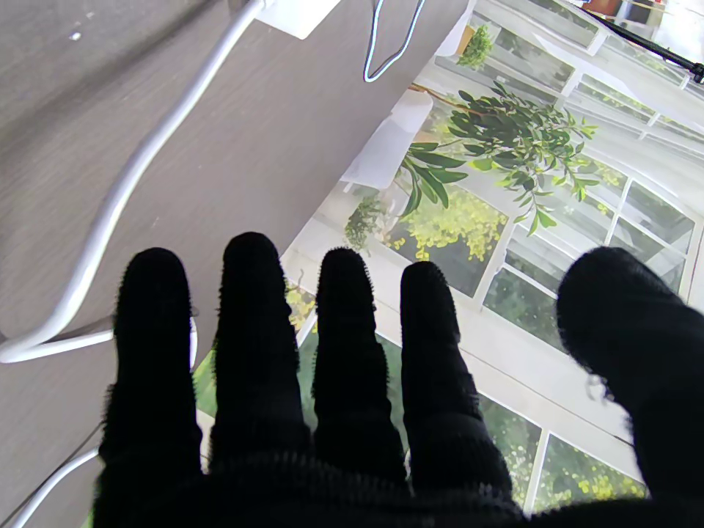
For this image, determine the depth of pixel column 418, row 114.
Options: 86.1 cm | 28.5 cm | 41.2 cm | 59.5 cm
86.1 cm
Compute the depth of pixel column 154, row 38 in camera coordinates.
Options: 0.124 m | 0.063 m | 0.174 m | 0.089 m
0.174 m
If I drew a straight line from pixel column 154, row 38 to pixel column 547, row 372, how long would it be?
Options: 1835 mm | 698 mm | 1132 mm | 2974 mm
698 mm
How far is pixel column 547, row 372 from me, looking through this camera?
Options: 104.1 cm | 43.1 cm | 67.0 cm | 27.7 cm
67.0 cm
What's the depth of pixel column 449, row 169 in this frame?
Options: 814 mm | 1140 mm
814 mm
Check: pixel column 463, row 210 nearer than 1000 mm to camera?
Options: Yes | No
Yes
